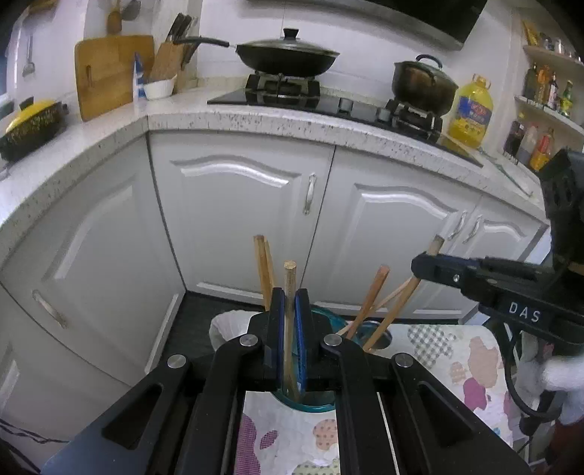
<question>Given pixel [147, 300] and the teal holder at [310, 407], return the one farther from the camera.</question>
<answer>pixel [147, 300]</answer>
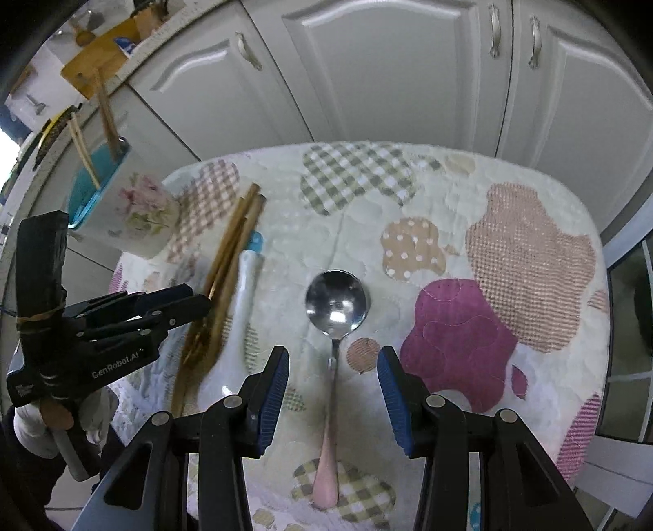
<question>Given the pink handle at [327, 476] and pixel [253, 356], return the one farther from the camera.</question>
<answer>pixel [253, 356]</answer>
